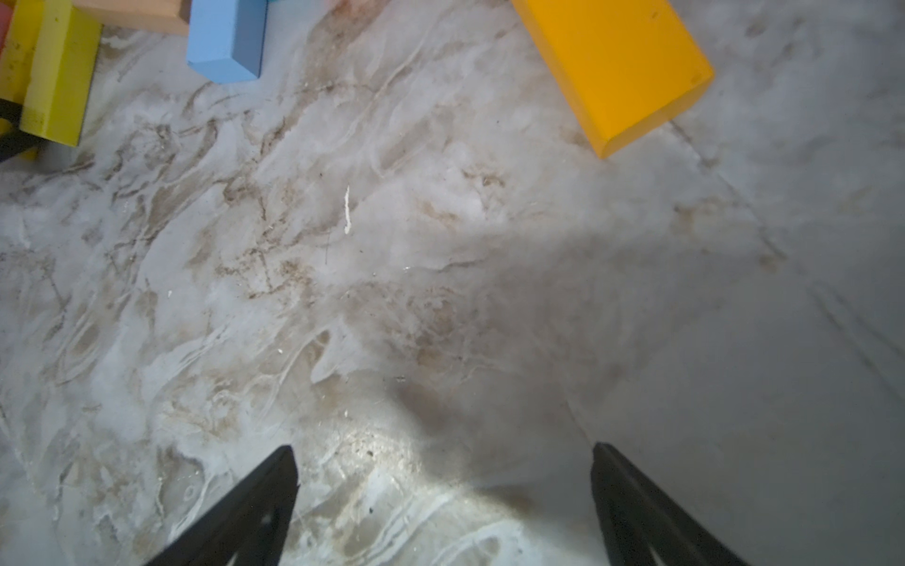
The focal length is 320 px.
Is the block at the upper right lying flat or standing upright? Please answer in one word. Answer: Flat
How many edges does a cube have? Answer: A cube has twelve edges.
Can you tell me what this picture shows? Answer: It shows a grey and brown marbled surface with several colourful blocks near the top and two dark, blurry gripper fingers at the bottom.
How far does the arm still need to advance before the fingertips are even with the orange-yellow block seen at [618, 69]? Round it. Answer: Approx. 0.04 m
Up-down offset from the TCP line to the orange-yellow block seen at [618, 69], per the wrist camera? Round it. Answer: 0.10 m up
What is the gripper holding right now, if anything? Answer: Nothing at all
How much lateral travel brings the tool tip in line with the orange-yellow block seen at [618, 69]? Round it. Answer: 0.05 m to the right
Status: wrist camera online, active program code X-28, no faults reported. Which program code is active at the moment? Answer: The active program code is X-28.
